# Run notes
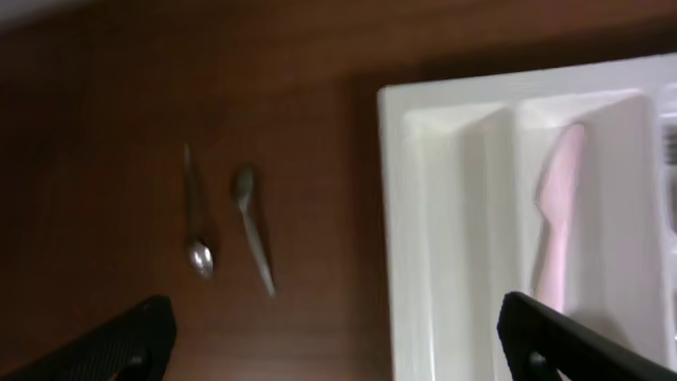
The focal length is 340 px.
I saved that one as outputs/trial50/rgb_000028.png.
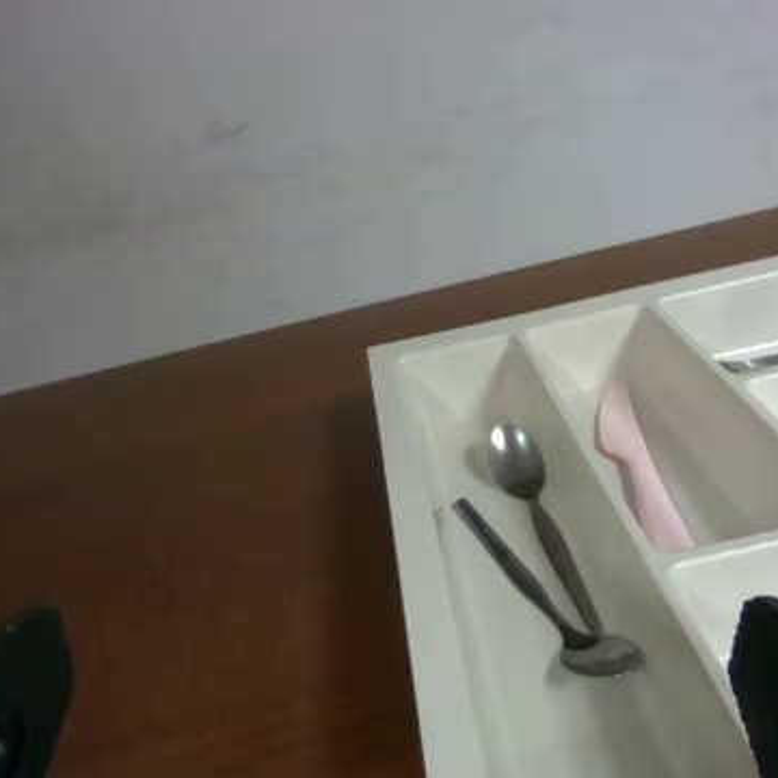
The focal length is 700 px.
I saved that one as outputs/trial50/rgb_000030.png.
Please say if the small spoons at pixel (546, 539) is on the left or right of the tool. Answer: right
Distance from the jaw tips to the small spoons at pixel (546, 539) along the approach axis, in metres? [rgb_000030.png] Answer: 0.205
